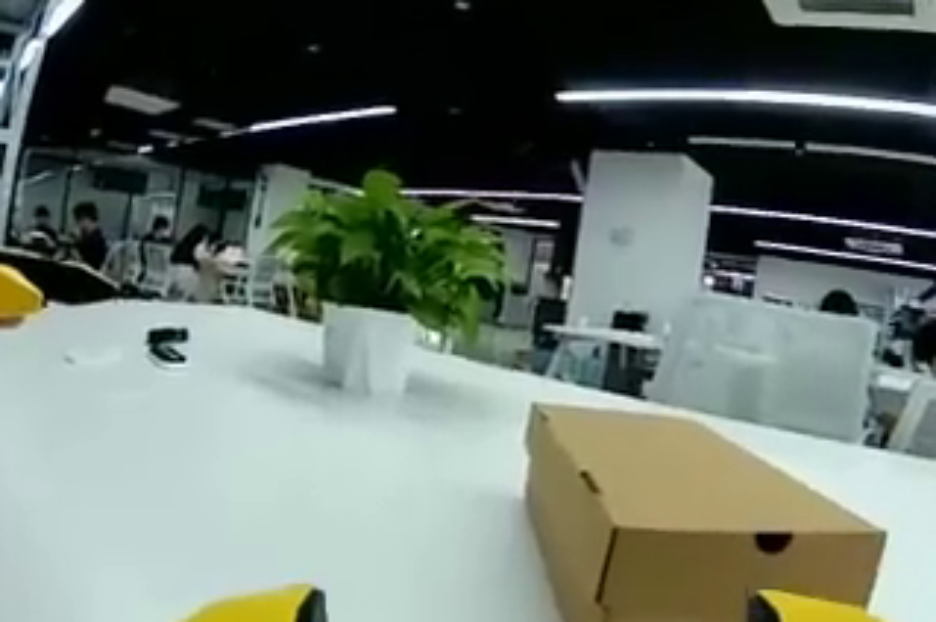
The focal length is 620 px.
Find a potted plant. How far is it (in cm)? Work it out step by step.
Pixel: (391, 262)
Edge pixels: (323, 317), (458, 209)
Size in pixels = sqrt((458 - 323)**2 + (317 - 209)**2) = 173 px
Actual size ~ 26.0 cm
Distance = focal length * actual size / size in pixels = 620 * 26.0 / 173 = 93.2 cm
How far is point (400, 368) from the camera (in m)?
0.939
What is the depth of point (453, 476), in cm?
58.5
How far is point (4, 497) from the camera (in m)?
0.308
